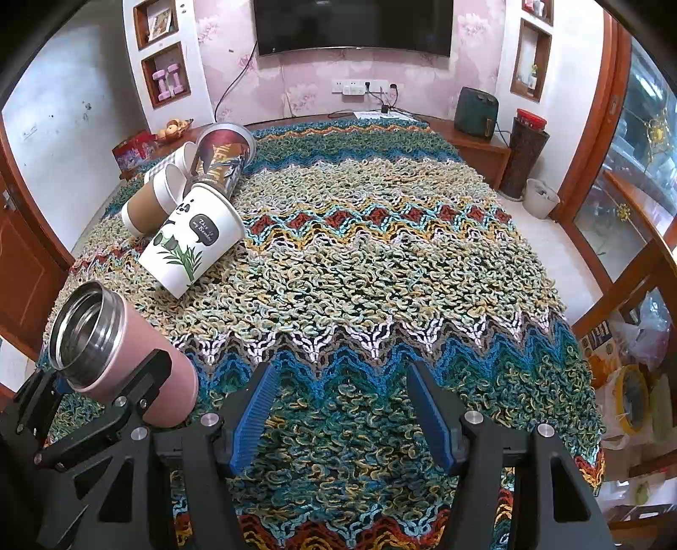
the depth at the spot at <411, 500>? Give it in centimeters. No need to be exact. 12 centimeters
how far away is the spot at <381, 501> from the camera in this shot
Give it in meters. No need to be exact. 0.12 meters
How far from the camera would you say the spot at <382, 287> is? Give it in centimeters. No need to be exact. 21 centimeters
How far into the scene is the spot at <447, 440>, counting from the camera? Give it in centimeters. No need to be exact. 6 centimeters
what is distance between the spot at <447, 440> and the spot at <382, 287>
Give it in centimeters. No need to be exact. 15 centimeters
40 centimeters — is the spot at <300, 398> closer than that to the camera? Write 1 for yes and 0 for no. 1
